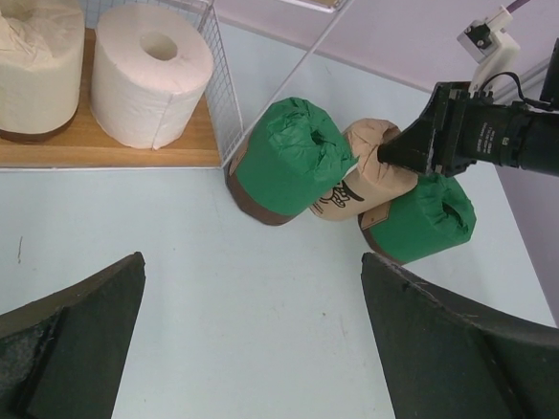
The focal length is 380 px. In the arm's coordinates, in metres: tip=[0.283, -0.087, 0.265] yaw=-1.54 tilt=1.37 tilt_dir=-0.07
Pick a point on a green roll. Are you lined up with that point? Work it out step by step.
Green roll: at (430, 220)
Where the gripper would land if lowered straight down: (137, 341)
Offset right in the image ≈ 0.312 m
Offset up in the image ≈ 0.144 m
Image right, in the arm's axes = (cos(yaw), sin(yaw)) = (cos(-1.54), sin(-1.54)) = (0.031, -1.000)
Image up, in the arm's axes = (-sin(yaw), cos(yaw)) = (1.000, 0.031)
Move = offset right · image right + offset up · image up = 0.312 · (0.031, -1.000) + 0.144 · (1.000, 0.031) = (0.154, -0.308) m
New position = tip + move = (0.283, -0.087) + (0.154, -0.308) = (0.437, -0.395) m
Length of the move = √(0.154² + (-0.308)²) = 0.344 m
Lined up (within 0.02 m)? 0.344 ≥ 0.02, so no
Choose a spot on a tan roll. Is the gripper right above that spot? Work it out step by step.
Tan roll: at (374, 183)
Where the gripper would land if lowered straight down: (137, 341)
Offset right in the image ≈ 0.233 m
Offset up in the image ≈ 0.179 m
Image right, in the arm's axes = (cos(yaw), sin(yaw)) = (cos(-1.54), sin(-1.54)) = (0.031, -1.000)
Image up, in the arm's axes = (-sin(yaw), cos(yaw)) = (1.000, 0.031)
Move = offset right · image right + offset up · image up = 0.233 · (0.031, -1.000) + 0.179 · (1.000, 0.031) = (0.186, -0.227) m
New position = tip + move = (0.283, -0.087) + (0.186, -0.227) = (0.469, -0.314) m
Length of the move = √(0.186² + (-0.227)²) = 0.293 m
Lined up (within 0.02 m)? 0.293 ≥ 0.02, so no
